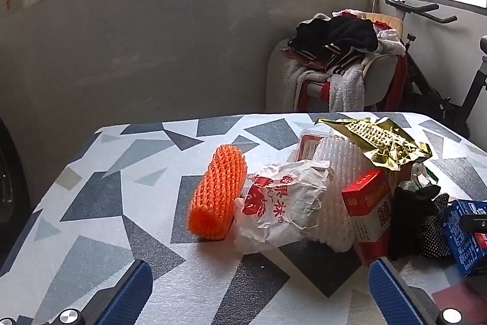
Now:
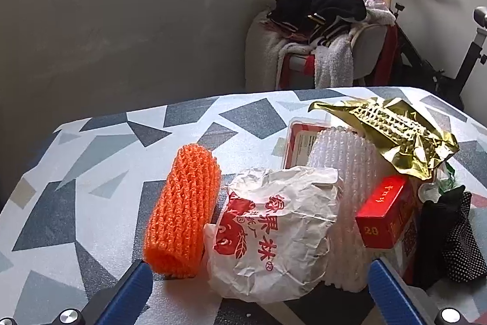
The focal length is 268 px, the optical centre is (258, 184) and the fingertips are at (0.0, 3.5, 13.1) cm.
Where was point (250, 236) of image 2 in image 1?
[268, 201]
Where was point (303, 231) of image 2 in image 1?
[304, 194]
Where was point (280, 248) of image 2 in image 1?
[288, 206]
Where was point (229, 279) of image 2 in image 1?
[251, 234]
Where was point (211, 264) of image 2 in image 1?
[238, 226]
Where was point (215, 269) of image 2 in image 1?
[240, 229]
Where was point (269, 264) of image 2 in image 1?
[280, 218]
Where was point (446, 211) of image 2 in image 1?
[417, 199]
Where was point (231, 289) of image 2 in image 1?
[252, 242]
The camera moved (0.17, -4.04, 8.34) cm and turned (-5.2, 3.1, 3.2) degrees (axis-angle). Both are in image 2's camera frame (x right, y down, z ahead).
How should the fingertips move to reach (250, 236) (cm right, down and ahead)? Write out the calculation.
In image 1: (268, 201)
Lens distortion: small
Without the rotation = (268, 201) rotated by (5.2, -3.1, -3.2) degrees = (254, 176)
Parallax in y = 176 - 236 = -60 px
Pixels from centre = 176 - 184 = -8 px
Depth = (focal length * move down - pixels from centre * move ahead) / parallax = (268 * (-4.04) - (-8) * 8.34) / (-60) = (-1082.72 - (-66.72)) / (-60) = -1016 / (-60) = 16.9 cm
Right of the camera = (x - centre x) * depth / focal length = (250 - 258) * 16.9 / 268 = -0.5 cm
Down from the camera = (y - centre y) * depth / focal length = (236 - 184) * 16.9 / 268 = 3.3 cm
Offset = (right, down, depth) - fingertips = (-0.5, 3.3, 16.9) - (0.0, 3.5, 13.1) = (-0.5, -0.2, 3.8) cm
Would the fingertips close on that exact spot? no
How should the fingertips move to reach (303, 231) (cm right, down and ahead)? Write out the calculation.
In image 1: (304, 194)
Lens distortion: small
Without the rotation = (304, 194) rotated by (5.2, -3.1, -3.2) degrees = (289, 168)
Parallax in y = 168 - 231 = -63 px
Pixels from centre = 168 - 184 = -16 px
Depth = (focal length * move down - pixels from centre * move ahead) / parallax = (268 * (-4.04) - (-16) * 8.34) / (-63) = (-1082.72 - (-133.44)) / (-63) = -949.28 / (-63) = 15.1 cm
Right of the camera = (x - centre x) * depth / focal length = (303 - 258) * 15.1 / 268 = 2.5 cm
Down from the camera = (y - centre y) * depth / focal length = (231 - 184) * 15.1 / 268 = 2.6 cm
Offset = (right, down, depth) - fingertips = (2.5, 2.6, 15.1) - (0.0, 3.5, 13.1) = (2.5, -0.9, 2.0) cm
Would the fingertips close on that exact spot? no
